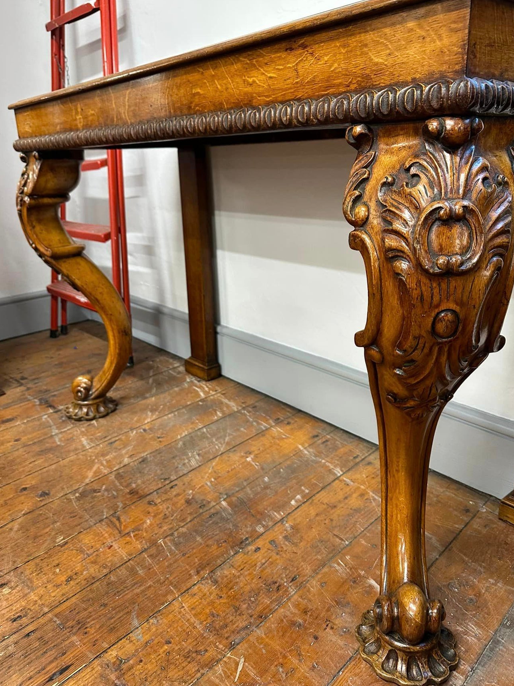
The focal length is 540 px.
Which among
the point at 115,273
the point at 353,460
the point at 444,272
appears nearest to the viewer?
the point at 444,272

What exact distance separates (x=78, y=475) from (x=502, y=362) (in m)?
0.95

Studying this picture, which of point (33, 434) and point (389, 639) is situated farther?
point (33, 434)

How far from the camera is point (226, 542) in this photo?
1.02 metres

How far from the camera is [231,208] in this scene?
1.57 metres

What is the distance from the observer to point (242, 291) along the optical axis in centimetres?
162

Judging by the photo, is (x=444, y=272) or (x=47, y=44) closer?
(x=444, y=272)

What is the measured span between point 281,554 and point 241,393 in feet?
2.25

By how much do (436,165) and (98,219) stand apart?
1.96 metres

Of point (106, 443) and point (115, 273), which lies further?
point (115, 273)

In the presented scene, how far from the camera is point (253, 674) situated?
0.76 meters

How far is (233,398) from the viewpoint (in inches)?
62.8

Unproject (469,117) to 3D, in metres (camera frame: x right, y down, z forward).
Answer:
(0.21, -0.22, 0.52)

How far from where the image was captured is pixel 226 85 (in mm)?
728

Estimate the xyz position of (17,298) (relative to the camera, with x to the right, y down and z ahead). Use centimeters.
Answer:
(-98, -18, 225)

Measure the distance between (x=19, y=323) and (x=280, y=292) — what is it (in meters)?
1.30

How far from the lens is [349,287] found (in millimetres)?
1307

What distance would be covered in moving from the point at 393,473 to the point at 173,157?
1342mm

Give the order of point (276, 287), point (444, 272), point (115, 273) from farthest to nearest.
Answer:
point (115, 273)
point (276, 287)
point (444, 272)

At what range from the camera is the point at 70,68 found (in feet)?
7.01

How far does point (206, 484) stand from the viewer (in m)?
1.20

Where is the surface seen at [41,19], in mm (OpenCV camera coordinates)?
(-846, -1266, 2125)

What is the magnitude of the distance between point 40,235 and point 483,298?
1.15 meters
